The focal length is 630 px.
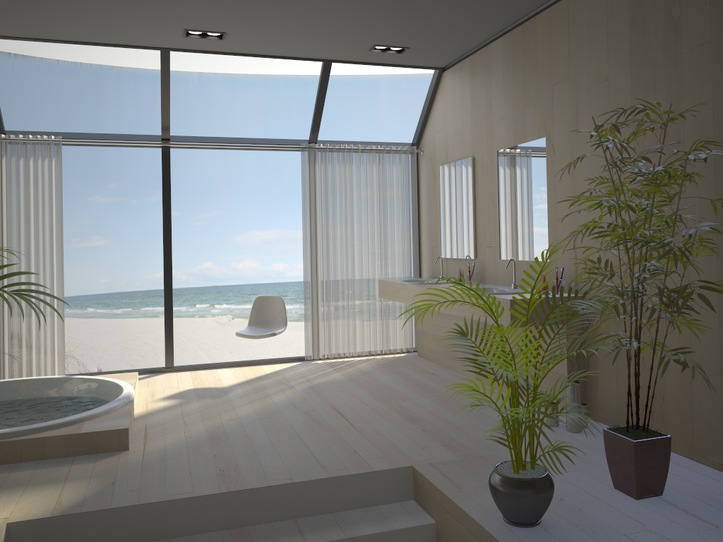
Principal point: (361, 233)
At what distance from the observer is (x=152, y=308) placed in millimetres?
15359

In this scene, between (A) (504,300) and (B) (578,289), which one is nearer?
(B) (578,289)

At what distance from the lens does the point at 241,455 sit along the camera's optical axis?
3.39 meters

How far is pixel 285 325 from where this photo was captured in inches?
218

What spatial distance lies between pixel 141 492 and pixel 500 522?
163cm

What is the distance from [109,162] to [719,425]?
14.6 meters

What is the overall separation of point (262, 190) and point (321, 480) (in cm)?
1349

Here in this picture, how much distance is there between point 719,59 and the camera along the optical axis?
2991mm

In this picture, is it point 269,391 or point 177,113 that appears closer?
point 269,391

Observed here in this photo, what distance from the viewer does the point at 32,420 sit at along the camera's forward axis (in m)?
4.10

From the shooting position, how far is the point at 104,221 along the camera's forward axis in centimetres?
1496

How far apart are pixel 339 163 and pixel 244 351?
1089 centimetres

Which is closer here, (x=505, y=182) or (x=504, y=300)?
(x=504, y=300)

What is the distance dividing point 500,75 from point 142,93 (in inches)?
493

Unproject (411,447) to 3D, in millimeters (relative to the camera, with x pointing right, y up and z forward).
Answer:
(280, -1186, 3468)

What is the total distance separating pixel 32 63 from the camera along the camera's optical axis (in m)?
14.2

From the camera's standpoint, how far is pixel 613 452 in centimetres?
280

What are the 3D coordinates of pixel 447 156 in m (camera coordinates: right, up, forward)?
(0.80, 0.72, 5.81)

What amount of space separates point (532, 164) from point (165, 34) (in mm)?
2913

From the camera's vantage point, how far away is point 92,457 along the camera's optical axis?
3405mm

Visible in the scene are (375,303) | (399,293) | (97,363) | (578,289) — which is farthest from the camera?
(97,363)

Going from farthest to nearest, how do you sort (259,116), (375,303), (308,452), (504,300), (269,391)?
(259,116) → (375,303) → (269,391) → (504,300) → (308,452)

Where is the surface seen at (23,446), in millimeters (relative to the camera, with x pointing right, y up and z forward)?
(-1813, -1143, 3354)
